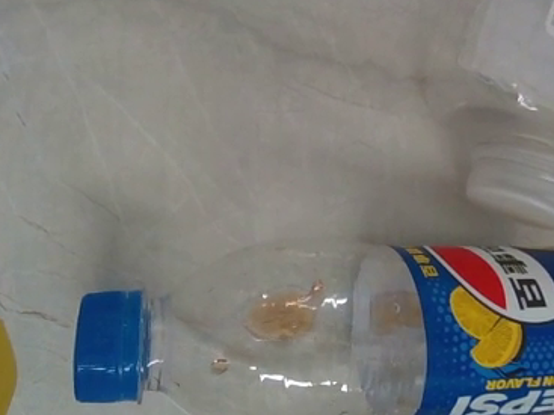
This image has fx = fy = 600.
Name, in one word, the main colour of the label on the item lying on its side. Blue
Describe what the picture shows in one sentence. A nearly empty clear plastic Pepsi bottle with a blue cap lies on its side on a grey, marble-like surface, with a whitish translucent object and a yellow object partly visible at the edges.
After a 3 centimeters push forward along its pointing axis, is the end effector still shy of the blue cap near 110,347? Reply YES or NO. YES
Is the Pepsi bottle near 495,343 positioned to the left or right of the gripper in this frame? right
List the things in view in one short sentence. There is a Pepsi bottle, a whitish translucent object, some clear plastic and part of a yellow object on a grey surface.
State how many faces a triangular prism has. Five faces
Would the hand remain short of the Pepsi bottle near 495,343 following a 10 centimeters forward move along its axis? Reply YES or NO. NO
